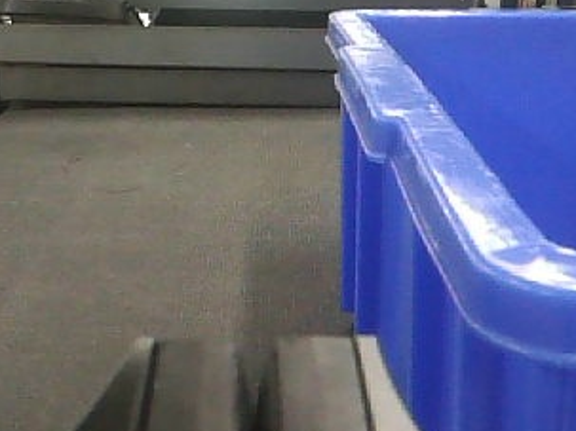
Q: Could you estimate how far the surface at (438, 18) is from the camera? No need to be exact. Answer in a sentence.
A: Along the camera's viewing axis, the surface at (438, 18) is 51 cm out.
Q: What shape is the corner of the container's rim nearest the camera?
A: It is rounded.
Q: How far away from the viewer does the point at (33, 266) sit? No need to be exact. Answer in a sentence.
A: From the lens, the point at (33, 266) is about 64 cm away.
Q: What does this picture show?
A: A gripper's two fingers reach in from the bottom edge over a flat grey-brown surface, with part of a blue plastic bin on the right and dark horizontal bars at the back.
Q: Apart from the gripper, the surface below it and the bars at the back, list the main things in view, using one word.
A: Bin
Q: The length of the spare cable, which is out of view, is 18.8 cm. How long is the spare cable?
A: The spare cable is 18.8 cm long.
